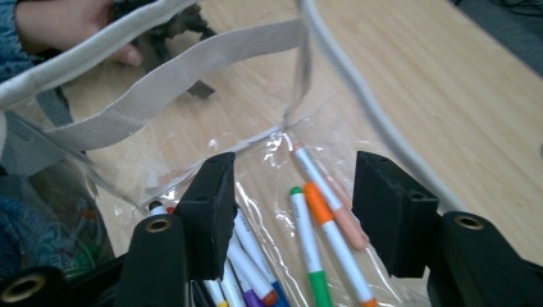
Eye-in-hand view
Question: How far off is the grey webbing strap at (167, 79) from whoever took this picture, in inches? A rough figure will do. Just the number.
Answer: 7

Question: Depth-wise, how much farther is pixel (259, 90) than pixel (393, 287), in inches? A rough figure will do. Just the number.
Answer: 4

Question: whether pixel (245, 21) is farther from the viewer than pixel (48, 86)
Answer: yes

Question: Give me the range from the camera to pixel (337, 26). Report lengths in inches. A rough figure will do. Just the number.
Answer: 17

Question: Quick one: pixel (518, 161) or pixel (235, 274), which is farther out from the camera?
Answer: pixel (518, 161)

